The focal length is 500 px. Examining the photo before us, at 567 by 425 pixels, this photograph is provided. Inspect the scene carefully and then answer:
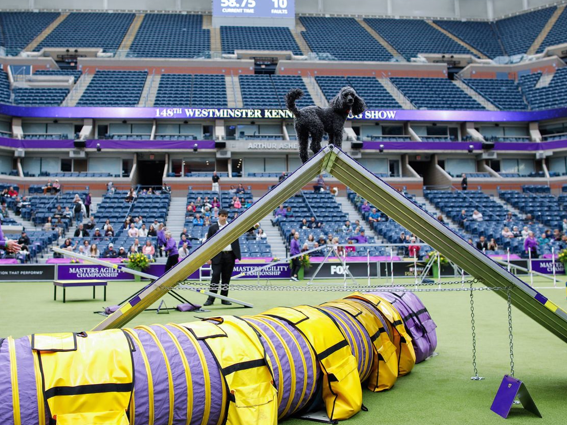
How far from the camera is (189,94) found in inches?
1305

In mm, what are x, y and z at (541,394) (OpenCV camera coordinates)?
(2200, 1545, 4303)

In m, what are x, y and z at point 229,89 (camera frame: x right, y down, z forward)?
(-3.67, -8.41, 34.21)

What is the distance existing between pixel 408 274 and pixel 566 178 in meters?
19.3

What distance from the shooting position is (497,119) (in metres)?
32.7

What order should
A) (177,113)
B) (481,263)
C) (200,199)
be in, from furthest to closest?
1. (177,113)
2. (200,199)
3. (481,263)

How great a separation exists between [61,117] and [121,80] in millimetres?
5308

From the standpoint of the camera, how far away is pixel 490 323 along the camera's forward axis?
790 cm

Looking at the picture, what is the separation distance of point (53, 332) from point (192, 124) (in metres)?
26.9

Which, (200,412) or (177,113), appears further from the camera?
(177,113)

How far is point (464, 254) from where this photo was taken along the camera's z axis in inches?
169

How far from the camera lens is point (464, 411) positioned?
3.87 m

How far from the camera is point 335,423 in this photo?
144 inches

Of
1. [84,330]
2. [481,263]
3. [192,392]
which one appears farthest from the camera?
[84,330]

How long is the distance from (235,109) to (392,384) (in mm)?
28178

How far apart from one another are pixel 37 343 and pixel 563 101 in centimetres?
3647

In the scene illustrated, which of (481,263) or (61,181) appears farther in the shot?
(61,181)

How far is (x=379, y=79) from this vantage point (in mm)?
36466

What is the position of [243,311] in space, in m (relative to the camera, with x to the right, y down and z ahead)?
(-0.72, 1.78, 9.20)

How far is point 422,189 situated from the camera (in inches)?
1189

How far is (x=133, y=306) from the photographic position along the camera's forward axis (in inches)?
186

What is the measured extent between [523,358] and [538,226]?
69.8ft

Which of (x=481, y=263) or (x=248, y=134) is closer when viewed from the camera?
(x=481, y=263)
